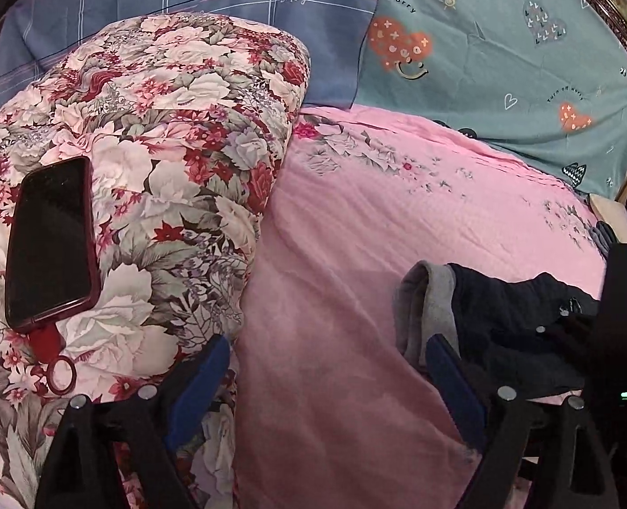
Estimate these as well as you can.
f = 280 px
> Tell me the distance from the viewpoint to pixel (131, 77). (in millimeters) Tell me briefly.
From the viewpoint of this photo, pixel (131, 77) is 251 millimeters away.
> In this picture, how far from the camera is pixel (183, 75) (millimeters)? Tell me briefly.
The z-distance from the camera to pixel (183, 75) is 264 millimeters.
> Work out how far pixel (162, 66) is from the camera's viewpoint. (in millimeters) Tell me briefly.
Pixel (162, 66) is at a depth of 272 millimeters.
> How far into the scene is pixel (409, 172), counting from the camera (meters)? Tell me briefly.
Pixel (409, 172) lies at roughly 0.450 meters from the camera.
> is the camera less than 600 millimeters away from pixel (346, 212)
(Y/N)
Y
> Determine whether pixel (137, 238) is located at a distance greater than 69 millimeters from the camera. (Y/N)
Y
